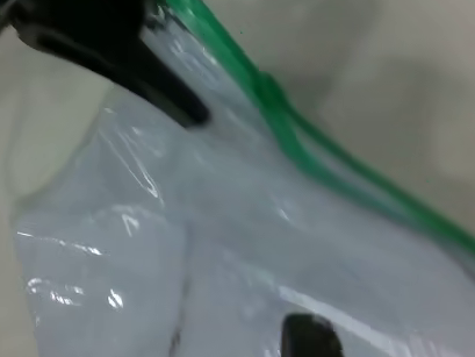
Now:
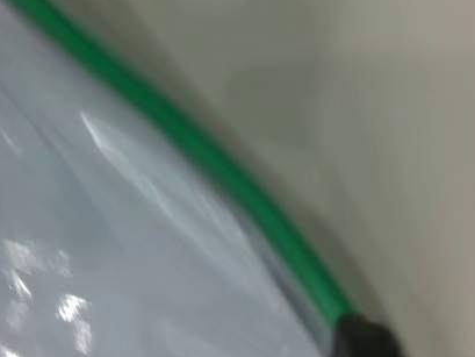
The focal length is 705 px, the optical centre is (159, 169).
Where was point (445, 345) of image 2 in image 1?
out of view
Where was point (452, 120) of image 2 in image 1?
out of view
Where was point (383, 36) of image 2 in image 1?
out of view
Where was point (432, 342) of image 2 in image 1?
out of view
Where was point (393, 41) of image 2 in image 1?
out of view
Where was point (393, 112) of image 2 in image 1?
out of view
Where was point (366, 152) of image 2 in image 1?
out of view
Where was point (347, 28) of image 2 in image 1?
out of view
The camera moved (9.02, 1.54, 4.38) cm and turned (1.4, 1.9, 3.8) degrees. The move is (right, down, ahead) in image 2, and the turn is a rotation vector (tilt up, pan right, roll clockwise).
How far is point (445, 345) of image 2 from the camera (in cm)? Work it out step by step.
Same point in image 1: out of view, so can't triangulate
Depth ≈ 20.0 cm
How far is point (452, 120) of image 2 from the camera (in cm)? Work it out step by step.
Same point in image 1: out of view, so can't triangulate
Depth ≈ 21.5 cm
